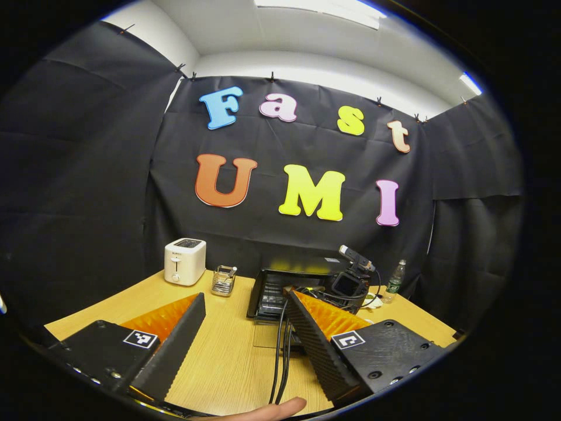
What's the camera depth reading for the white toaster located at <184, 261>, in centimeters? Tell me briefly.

53.3 cm or so.

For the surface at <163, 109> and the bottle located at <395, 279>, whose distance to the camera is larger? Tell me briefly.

The surface at <163, 109>, I'd say.

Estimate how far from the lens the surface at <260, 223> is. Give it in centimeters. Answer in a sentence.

I'd say 88.2 cm.

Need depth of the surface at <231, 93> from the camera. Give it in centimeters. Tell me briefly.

Around 92.5 cm.

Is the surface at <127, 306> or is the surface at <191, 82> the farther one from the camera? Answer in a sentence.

It's the surface at <191, 82>.

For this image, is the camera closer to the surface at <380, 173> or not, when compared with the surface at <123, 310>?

No.

